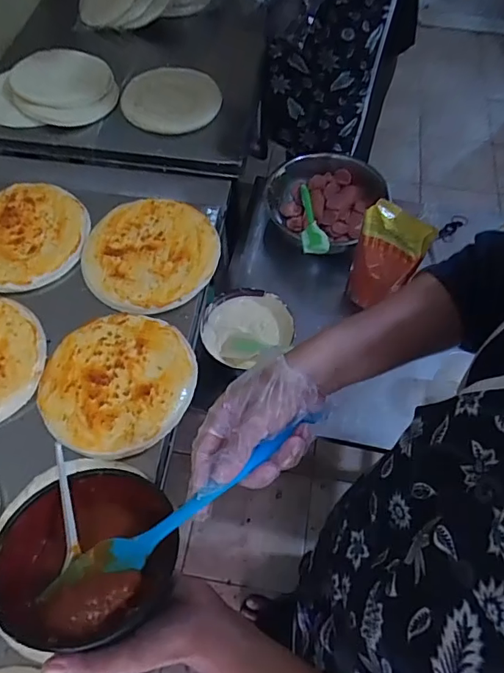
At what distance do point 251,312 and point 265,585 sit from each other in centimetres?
75.7

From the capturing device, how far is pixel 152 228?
74.1 centimetres

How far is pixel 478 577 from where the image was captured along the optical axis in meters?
0.249

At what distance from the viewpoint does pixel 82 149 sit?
985mm

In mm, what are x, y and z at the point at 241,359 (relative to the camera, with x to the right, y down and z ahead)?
(-19, 40, 851)

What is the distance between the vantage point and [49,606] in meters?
0.349

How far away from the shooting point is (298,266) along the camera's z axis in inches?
39.70

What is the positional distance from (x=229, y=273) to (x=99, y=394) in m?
0.470

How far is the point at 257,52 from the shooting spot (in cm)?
110.3

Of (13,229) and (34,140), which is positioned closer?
(13,229)

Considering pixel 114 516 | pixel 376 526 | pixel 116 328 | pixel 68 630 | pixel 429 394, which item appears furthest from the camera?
pixel 429 394

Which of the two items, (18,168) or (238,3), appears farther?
(18,168)

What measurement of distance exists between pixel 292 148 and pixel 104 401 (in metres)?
0.915

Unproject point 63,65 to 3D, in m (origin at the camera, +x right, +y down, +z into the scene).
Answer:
(-0.392, -0.565, 1.006)

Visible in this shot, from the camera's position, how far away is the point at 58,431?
597 mm

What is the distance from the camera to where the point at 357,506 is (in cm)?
43.6

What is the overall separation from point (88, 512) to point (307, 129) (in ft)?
3.376

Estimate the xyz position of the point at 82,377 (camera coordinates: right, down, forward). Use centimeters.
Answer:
(-22.3, 5.3, 63.4)

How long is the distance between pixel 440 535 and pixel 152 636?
22.8 cm

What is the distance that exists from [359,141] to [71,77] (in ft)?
2.223

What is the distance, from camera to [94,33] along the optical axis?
1.229 meters

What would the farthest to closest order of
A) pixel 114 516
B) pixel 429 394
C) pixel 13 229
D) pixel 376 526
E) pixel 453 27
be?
pixel 453 27 > pixel 429 394 > pixel 13 229 > pixel 114 516 > pixel 376 526
